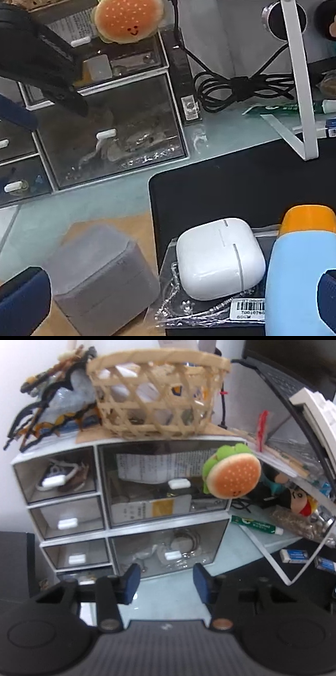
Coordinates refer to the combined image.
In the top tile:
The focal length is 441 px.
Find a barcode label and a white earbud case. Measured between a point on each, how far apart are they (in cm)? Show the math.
Barcode label: at (249, 310), depth ~ 20.5 cm
White earbud case: at (220, 257), depth ~ 21.6 cm
Difference across the image ~ 2.8 cm
Depth difference = 21.6 - 20.5 = 1.1 cm
Distance = sqrt(difference across the image**2 + depth difference**2) = sqrt(2.8**2 + 1.1**2) = 3.0 cm
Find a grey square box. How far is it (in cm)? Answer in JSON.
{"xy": [101, 291], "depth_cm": 20.9}
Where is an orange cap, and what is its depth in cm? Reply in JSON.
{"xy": [311, 221], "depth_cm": 23.0}
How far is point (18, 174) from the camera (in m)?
0.417
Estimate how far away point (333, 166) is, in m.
0.328
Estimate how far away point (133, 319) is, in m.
0.228
